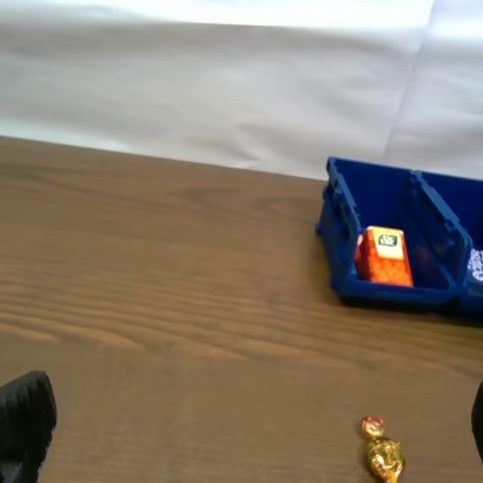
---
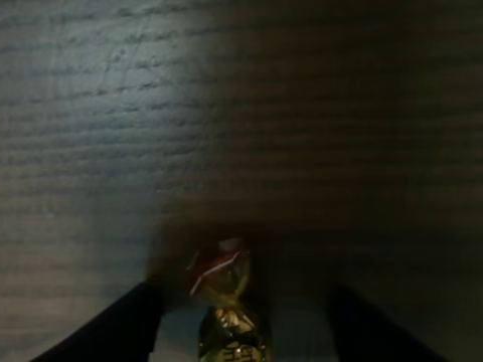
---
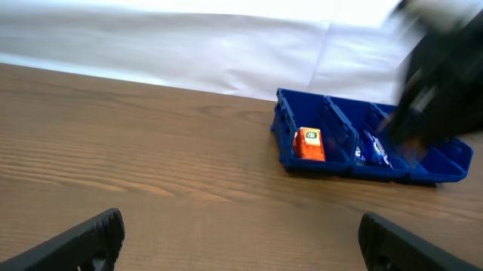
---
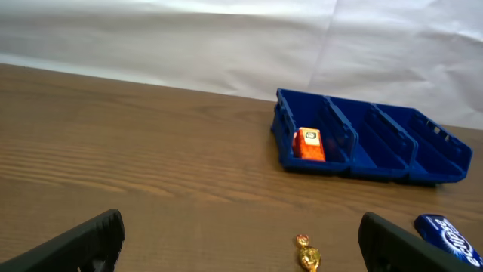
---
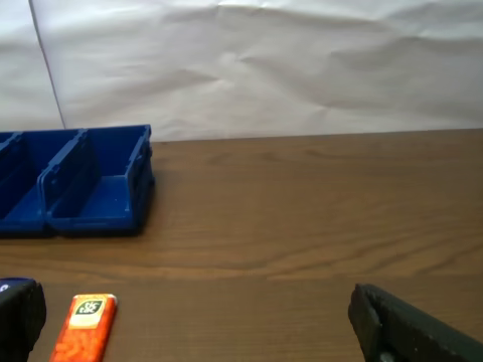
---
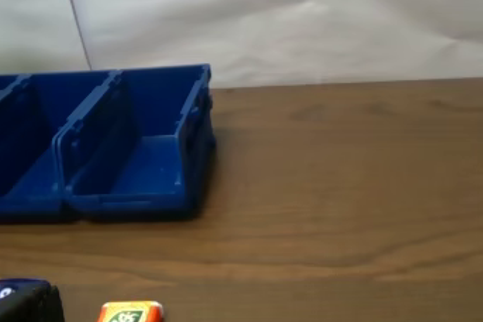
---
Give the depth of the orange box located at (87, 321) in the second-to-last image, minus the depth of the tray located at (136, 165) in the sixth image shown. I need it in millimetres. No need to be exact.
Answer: -189 mm
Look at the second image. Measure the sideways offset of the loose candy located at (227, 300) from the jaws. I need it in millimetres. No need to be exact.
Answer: 5 mm to the left
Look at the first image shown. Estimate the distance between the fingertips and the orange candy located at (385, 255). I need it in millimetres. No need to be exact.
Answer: ~318 mm
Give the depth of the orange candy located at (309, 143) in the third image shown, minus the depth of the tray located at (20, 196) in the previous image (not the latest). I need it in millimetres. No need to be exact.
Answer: -73 mm
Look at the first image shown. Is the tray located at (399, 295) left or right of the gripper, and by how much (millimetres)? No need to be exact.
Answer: 108 mm to the right
